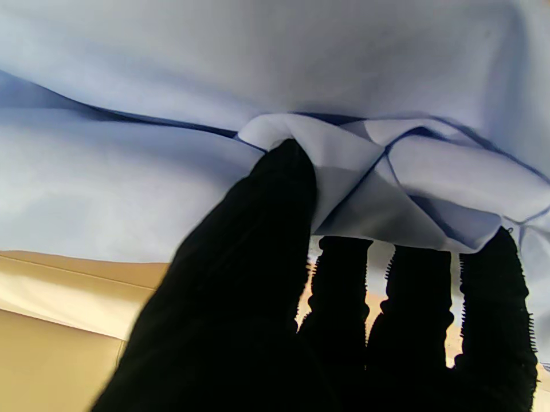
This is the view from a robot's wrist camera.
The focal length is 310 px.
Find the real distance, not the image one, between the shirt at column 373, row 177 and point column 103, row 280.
54.6cm
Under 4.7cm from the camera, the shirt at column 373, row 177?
no
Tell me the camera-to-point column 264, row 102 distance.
It's roughly 11.7cm from the lens.
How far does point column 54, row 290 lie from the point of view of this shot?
The camera is 53.2cm from point column 54, row 290.
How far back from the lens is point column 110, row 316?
It's about 51.1cm away.
